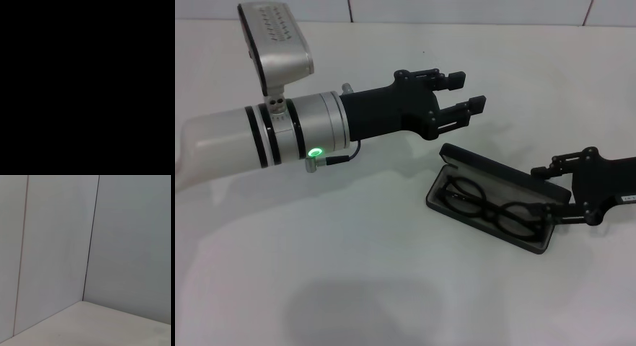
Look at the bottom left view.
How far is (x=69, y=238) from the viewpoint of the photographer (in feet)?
2.132

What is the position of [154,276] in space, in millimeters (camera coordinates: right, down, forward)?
(231, 54, 742)

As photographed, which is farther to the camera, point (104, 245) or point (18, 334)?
point (104, 245)

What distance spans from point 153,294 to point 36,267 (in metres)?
0.427

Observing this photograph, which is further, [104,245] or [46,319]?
[104,245]

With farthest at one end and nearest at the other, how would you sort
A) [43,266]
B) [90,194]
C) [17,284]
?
1. [90,194]
2. [43,266]
3. [17,284]

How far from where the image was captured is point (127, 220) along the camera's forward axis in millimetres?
755

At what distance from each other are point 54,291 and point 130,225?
34.8cm

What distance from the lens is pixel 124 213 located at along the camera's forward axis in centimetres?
75.6

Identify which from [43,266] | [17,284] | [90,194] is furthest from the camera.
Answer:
[90,194]

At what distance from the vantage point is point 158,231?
2.386 feet

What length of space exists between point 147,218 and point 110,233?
0.426 feet

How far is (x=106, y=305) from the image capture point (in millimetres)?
803

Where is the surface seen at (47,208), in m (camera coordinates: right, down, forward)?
(-0.092, -0.124, 0.519)

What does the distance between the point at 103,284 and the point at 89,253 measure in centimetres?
12.6

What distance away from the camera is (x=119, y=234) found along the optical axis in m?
0.768

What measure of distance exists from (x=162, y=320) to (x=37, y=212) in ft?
1.782

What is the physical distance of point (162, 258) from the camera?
73.1 centimetres

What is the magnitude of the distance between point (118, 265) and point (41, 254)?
1.104ft

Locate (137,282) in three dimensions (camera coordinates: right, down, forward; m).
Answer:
(0.177, 0.077, 0.762)

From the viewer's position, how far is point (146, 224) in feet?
2.421

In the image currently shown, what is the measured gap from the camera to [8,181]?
39.7 cm
